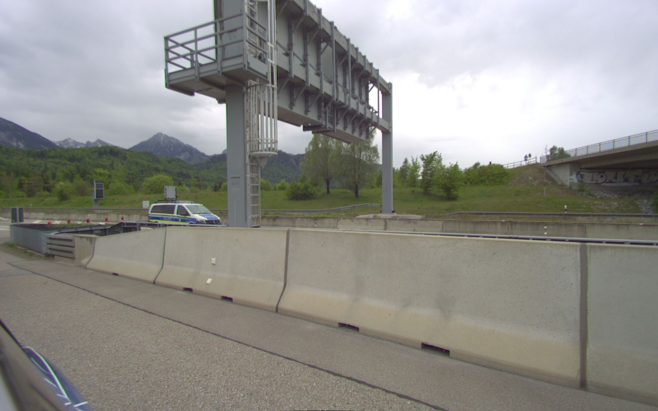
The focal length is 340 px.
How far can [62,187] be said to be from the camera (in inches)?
3149

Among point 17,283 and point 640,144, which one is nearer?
point 17,283

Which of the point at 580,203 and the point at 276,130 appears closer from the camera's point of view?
the point at 276,130

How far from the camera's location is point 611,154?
43262 millimetres

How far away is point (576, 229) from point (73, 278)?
21.3m

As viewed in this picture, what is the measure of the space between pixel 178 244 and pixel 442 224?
17157 millimetres

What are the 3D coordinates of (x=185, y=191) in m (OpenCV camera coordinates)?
(-32.33, -2.88, 79.68)

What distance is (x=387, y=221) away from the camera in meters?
22.2

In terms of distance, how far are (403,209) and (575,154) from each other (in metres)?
33.7

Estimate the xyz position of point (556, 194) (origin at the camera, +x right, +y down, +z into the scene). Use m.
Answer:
(32.93, -1.34, 48.52)

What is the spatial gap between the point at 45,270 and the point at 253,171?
19.4 ft

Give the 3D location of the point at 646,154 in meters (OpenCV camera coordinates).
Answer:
(37.36, -5.64, 39.65)

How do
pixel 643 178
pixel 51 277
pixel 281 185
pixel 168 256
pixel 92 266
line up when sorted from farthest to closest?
pixel 281 185 → pixel 643 178 → pixel 92 266 → pixel 51 277 → pixel 168 256

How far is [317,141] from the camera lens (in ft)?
186

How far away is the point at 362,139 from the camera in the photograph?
20060mm

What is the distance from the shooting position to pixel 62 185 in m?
79.9

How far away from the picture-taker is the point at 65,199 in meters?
79.9

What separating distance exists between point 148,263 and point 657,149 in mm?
51474

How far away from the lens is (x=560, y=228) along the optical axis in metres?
18.0

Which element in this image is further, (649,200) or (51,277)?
(649,200)

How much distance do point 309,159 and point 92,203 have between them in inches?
1989

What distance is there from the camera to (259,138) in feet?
29.5

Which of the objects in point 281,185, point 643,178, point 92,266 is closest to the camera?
point 92,266
